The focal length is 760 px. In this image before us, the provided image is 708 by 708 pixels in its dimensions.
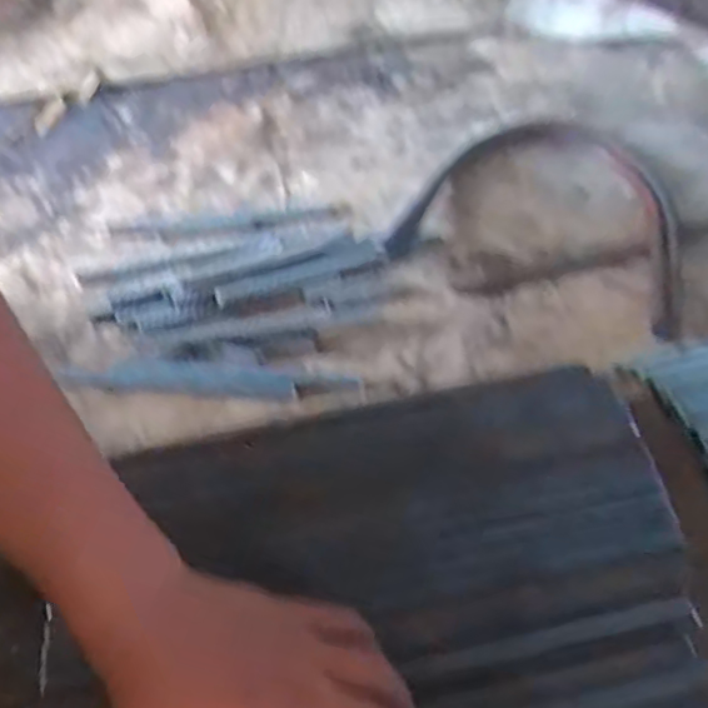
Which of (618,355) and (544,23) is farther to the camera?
(544,23)

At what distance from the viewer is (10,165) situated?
0.710 metres

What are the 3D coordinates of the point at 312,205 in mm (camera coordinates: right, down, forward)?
(-37, -129, 659)

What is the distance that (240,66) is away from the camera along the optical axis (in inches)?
30.69

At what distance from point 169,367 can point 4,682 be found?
0.223 metres

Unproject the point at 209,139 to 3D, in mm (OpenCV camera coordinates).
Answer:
(-141, -210, 739)

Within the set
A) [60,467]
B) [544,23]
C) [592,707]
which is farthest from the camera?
[544,23]

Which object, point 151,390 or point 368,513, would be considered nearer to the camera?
point 368,513

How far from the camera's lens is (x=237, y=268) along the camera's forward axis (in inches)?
23.18

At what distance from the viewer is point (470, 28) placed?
0.800 meters

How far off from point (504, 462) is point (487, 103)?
16.82 inches

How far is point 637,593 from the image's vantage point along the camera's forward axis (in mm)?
409

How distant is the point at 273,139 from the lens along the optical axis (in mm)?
707

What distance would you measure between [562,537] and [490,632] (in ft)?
0.216

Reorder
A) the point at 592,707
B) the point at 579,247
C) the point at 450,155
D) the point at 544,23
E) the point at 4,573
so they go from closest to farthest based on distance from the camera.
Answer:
the point at 592,707
the point at 4,573
the point at 579,247
the point at 450,155
the point at 544,23

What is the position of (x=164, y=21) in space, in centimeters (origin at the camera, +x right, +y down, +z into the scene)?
(-21.3, -37.4, 85.1)

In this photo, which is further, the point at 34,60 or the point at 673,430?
the point at 34,60

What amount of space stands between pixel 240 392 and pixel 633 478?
10.38 inches

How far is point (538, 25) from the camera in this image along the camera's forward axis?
2.537ft

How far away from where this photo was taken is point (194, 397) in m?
0.526

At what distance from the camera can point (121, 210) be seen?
2.161 feet

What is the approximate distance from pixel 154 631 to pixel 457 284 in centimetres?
35.5

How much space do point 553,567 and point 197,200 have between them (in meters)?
0.429
